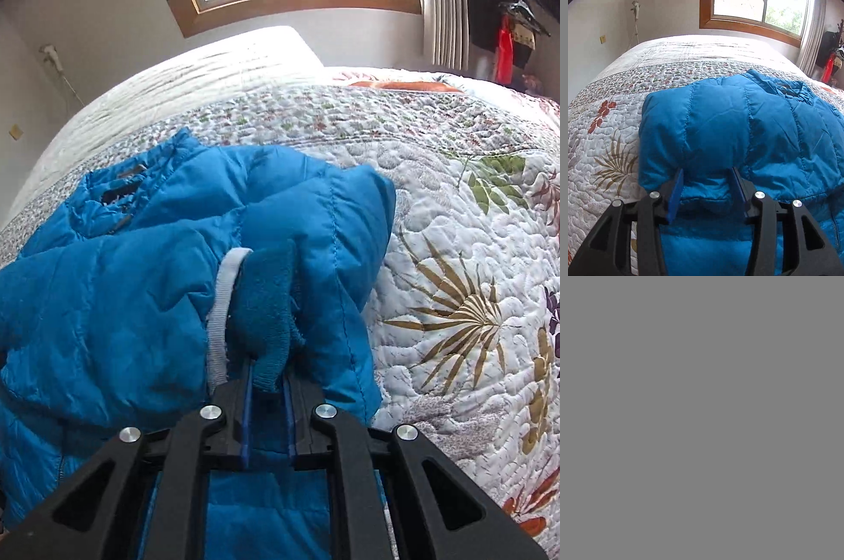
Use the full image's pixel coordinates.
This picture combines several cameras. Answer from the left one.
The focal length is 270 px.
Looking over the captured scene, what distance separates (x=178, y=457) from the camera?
0.052 meters

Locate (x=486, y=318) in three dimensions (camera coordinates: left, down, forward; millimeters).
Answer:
(-133, 22, 130)

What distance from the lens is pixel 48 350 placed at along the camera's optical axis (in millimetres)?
118

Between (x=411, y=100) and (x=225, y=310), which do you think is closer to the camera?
(x=225, y=310)

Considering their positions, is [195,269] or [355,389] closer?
[355,389]

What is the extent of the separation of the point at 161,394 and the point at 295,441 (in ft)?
0.248

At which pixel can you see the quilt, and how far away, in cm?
(481,215), 18.0 cm

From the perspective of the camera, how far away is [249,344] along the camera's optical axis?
10.6cm

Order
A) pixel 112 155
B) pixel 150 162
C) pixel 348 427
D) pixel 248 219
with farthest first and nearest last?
1. pixel 112 155
2. pixel 150 162
3. pixel 248 219
4. pixel 348 427

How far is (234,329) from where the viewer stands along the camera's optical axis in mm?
112

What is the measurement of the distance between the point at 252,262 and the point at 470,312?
0.135 meters

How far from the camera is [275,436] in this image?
0.105 metres

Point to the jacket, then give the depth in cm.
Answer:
(103, 310), 12.6 cm

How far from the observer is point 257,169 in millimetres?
193

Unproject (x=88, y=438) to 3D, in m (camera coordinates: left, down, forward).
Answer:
(0.130, 0.107, 0.120)

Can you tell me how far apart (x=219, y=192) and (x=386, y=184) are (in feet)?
0.400

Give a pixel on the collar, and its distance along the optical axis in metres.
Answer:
[123, 181], 0.254 metres

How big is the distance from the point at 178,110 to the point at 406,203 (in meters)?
0.371

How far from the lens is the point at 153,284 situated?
0.127m

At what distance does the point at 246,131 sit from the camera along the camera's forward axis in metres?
0.255
